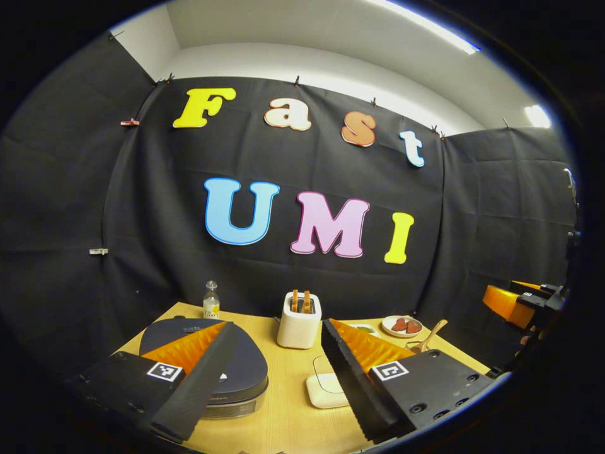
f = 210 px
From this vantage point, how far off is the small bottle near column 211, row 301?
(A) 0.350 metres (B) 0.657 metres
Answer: (B) 0.657 metres
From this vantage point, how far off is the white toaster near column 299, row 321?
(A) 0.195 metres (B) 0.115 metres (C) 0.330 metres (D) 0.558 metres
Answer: (D) 0.558 metres
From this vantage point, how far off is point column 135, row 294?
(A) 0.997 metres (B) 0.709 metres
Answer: (B) 0.709 metres
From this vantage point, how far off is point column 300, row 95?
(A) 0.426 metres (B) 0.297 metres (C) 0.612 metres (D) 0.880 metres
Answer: (D) 0.880 metres
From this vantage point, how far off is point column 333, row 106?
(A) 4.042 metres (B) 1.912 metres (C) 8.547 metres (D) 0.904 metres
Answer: (D) 0.904 metres
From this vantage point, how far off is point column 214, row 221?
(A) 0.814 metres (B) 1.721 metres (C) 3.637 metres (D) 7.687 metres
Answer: (A) 0.814 metres
